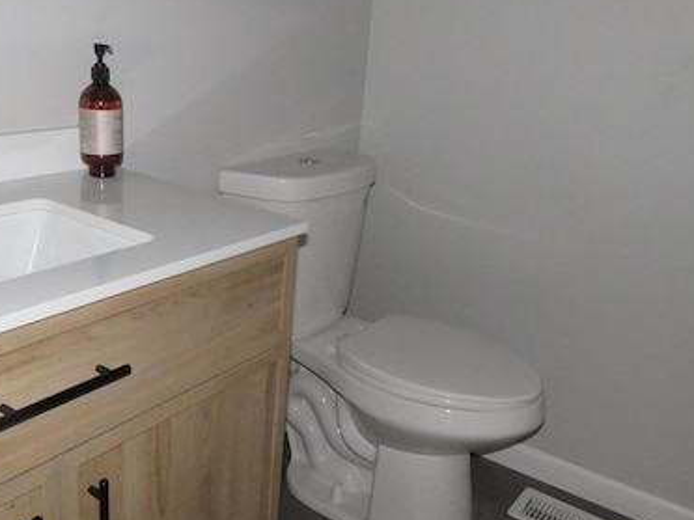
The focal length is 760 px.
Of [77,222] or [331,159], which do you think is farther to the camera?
[331,159]

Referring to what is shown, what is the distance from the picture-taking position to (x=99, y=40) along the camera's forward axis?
55.5 inches

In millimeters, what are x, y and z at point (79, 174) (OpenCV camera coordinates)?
(-492, -158, 1389)

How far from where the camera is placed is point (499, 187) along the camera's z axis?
2033 mm

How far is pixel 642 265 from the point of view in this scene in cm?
188

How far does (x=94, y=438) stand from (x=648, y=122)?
56.1 inches

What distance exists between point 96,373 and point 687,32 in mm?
1464

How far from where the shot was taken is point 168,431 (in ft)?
3.68

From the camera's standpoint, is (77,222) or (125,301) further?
(77,222)

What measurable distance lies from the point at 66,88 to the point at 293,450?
1145mm

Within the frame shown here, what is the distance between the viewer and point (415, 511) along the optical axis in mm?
1830

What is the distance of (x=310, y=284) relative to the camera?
1.87m

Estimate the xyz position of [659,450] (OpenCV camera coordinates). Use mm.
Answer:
(800, 487, 1987)

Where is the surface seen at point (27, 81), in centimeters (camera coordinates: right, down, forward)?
(-56, -31, 132)

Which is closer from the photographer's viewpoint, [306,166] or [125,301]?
[125,301]

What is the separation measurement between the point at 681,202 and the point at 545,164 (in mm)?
333

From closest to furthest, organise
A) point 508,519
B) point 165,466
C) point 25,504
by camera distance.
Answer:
point 25,504, point 165,466, point 508,519

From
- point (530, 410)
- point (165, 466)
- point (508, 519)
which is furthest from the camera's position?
point (508, 519)

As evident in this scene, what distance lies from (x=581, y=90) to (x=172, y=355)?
1258 mm

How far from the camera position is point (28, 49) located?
4.27ft

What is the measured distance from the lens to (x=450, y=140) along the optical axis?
208 centimetres

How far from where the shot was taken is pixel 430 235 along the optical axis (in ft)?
7.17

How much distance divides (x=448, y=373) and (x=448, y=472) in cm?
27
